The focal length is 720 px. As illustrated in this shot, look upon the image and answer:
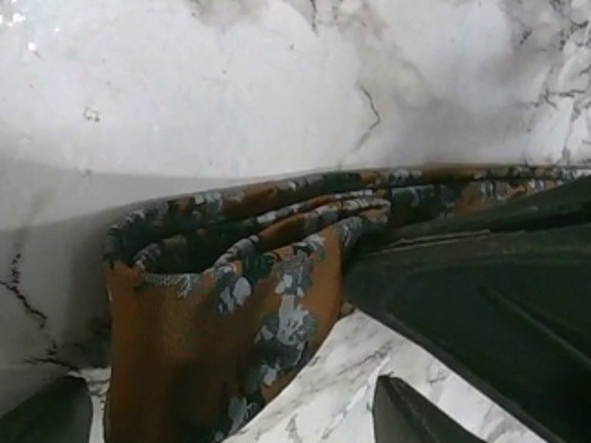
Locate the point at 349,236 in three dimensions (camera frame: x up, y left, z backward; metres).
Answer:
(-0.004, -0.013, -0.179)

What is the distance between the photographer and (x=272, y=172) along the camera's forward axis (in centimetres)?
17.3

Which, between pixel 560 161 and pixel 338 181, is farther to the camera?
pixel 560 161

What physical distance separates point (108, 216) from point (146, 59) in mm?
30

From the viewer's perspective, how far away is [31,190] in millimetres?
123

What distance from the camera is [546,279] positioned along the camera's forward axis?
17.4 cm

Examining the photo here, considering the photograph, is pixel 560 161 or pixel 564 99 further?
pixel 560 161

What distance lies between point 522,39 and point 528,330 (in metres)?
0.114

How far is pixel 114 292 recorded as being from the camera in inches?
4.69

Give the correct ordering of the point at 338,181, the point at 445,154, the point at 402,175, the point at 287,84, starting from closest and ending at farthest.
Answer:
the point at 287,84 < the point at 338,181 < the point at 402,175 < the point at 445,154

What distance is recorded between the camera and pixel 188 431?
12.7cm

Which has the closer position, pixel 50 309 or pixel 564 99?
pixel 50 309

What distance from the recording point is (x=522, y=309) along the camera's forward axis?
0.587ft

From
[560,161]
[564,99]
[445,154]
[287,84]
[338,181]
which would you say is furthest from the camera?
[560,161]

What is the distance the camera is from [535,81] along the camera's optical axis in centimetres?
27.3

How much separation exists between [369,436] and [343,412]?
34 mm

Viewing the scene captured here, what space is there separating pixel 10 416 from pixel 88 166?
0.046m

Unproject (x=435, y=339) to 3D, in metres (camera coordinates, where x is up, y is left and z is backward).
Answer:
(-0.031, -0.037, -0.188)

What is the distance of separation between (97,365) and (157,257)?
0.100 feet

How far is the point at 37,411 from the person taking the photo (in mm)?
117

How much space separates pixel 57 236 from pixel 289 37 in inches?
2.66

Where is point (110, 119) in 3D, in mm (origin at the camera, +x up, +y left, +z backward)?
(18, 34, -132)

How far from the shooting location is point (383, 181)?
205 mm
